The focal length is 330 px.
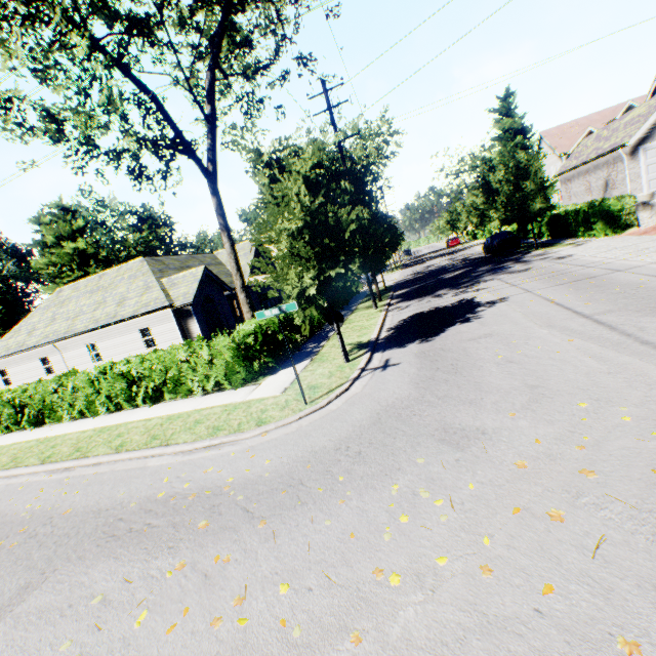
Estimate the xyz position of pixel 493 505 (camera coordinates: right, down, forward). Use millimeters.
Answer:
(1740, 1869, 3447)

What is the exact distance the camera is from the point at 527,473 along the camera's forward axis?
3.74m

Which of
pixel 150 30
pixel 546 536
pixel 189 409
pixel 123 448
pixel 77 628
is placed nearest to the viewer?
pixel 546 536

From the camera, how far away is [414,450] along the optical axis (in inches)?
187

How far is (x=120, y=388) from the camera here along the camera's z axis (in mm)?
11445

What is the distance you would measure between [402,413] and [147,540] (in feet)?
14.1

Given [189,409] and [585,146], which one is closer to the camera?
[189,409]

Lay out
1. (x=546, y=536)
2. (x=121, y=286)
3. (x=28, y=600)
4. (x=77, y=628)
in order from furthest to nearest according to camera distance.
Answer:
1. (x=121, y=286)
2. (x=28, y=600)
3. (x=77, y=628)
4. (x=546, y=536)

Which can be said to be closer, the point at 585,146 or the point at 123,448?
the point at 123,448

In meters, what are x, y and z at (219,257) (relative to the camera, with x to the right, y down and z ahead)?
(-11.51, -7.47, 34.91)

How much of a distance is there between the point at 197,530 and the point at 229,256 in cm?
1382

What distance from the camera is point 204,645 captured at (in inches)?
115

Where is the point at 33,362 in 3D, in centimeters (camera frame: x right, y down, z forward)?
(-2285, 266, 2544)

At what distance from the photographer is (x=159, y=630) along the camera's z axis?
3168mm

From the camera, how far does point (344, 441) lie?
554 centimetres

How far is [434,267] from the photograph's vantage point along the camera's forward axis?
103 feet

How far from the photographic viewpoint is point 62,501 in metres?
6.46

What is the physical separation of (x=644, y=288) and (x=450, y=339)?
5074mm

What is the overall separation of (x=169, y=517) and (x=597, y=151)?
109 ft

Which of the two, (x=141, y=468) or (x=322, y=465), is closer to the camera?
(x=322, y=465)

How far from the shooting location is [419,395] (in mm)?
6391

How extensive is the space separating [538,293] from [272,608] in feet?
38.6

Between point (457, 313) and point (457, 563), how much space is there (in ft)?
32.3
